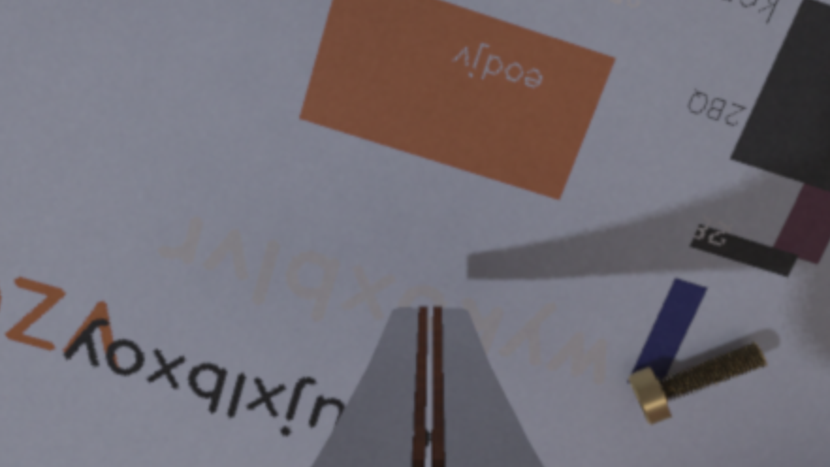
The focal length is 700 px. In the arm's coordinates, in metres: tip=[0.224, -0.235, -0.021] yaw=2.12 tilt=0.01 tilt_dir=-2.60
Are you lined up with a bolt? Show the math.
Bolt: pixel (691, 379)
Where the gripper would land: (430, 274)
Error right in the picture ≈ 0.049 m
Error up in the picture ≈ -0.017 m
Picture right, in the arm's axes = (cos(yaw), sin(yaw)) = (cos(2.12), sin(2.12)) = (-0.522, 0.853)
Picture up, in the arm's axes = (-sin(yaw), cos(yaw)) = (-0.853, -0.522)
Move = error right × picture right + error up × picture up = 0.049 × (-0.522, 0.853) + (-0.017) × (-0.853, -0.522) = (-0.011, 0.051) m
Goal = tip + move = (0.224, -0.235) + (-0.011, 0.051) = (0.213, -0.184) m
Distance to move = √((-0.011)² + 0.051²) = 0.052 m
Lined up (within 0.02 m)? 0.052 ≥ 0.02, so no
